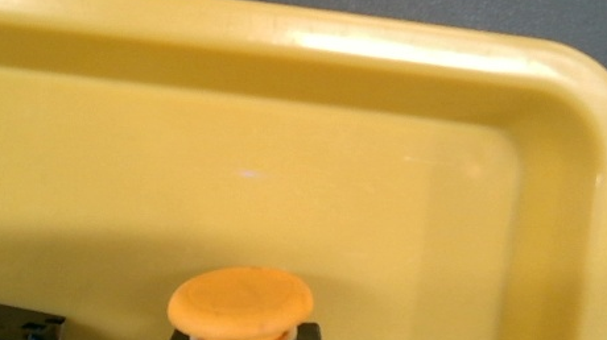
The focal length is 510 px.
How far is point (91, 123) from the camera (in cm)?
16.9
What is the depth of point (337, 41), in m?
0.140
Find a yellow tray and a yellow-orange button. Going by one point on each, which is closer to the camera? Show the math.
Yellow tray: at (69, 145), depth ≈ 16.9 cm
Yellow-orange button: at (235, 309), depth ≈ 12.5 cm
Comparison: 12.5 < 16.9
Closer to the camera: yellow-orange button
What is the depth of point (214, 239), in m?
0.173
